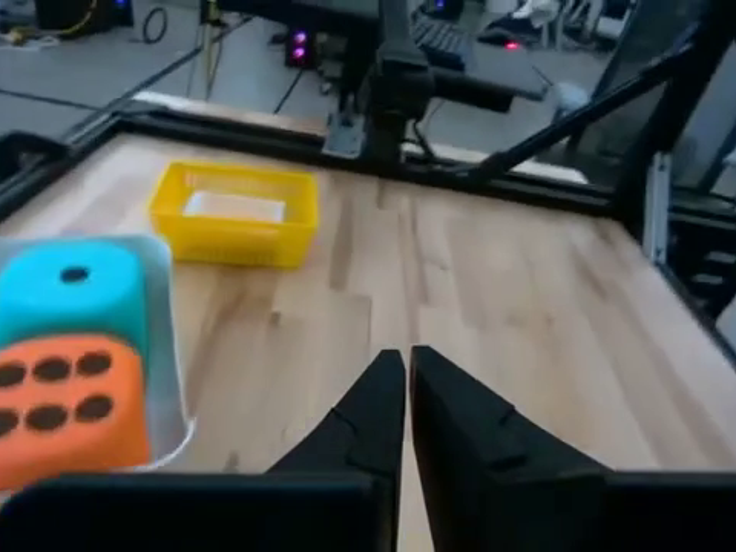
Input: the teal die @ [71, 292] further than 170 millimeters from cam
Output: yes
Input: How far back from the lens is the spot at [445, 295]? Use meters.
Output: 0.502 meters.
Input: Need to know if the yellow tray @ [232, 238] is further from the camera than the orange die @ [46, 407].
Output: yes
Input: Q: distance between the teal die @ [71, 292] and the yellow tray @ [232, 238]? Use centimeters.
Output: Approximately 18.2 centimeters.
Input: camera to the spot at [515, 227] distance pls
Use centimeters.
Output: 65.2 centimeters, roughly.
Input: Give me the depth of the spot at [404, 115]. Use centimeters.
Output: Depth: 66.2 centimeters.
